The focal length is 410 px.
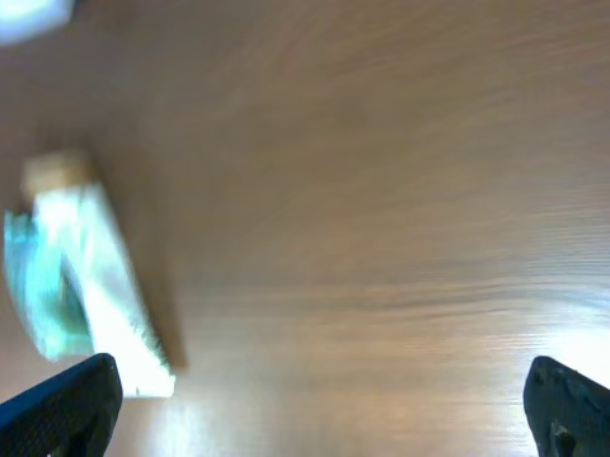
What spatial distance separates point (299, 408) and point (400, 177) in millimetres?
215

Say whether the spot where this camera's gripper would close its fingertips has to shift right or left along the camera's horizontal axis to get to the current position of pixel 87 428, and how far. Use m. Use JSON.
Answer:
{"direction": "left", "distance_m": 0.048}

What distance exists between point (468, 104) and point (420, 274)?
0.407ft

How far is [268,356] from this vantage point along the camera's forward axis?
1.161 ft

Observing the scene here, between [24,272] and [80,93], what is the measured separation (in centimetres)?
16.4

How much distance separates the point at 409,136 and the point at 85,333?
0.33 meters

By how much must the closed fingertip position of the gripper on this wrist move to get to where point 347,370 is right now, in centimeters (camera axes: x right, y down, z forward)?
(3.2, 8.1, 24.0)

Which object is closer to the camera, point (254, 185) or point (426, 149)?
point (426, 149)

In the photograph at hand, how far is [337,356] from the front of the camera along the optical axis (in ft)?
1.10

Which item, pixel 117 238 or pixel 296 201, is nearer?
pixel 296 201

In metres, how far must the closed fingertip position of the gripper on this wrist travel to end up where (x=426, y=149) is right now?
0.23

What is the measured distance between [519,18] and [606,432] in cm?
26.6

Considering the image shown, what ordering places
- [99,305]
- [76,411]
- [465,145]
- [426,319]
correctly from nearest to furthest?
1. [76,411]
2. [465,145]
3. [426,319]
4. [99,305]

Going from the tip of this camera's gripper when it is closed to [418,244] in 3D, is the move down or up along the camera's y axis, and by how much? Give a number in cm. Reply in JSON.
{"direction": "up", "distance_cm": 2.3}

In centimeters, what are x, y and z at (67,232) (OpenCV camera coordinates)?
(-18.6, 0.4, 33.0)

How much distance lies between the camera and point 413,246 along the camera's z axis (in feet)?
0.98

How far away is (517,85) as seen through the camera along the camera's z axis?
0.26 m

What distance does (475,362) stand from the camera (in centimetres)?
30.4

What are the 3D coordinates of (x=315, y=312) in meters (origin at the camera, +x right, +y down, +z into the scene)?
(0.009, 0.068, 0.333)

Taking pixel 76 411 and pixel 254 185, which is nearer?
pixel 76 411

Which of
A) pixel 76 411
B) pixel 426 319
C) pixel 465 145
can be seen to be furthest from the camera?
pixel 426 319

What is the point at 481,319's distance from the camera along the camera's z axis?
29.6 cm

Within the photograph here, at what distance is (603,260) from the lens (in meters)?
0.27

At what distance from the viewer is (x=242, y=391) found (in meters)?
0.37

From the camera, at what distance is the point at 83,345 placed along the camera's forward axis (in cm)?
37.7

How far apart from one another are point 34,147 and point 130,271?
0.14 m

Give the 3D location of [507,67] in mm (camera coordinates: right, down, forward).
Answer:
(132, -104, 261)
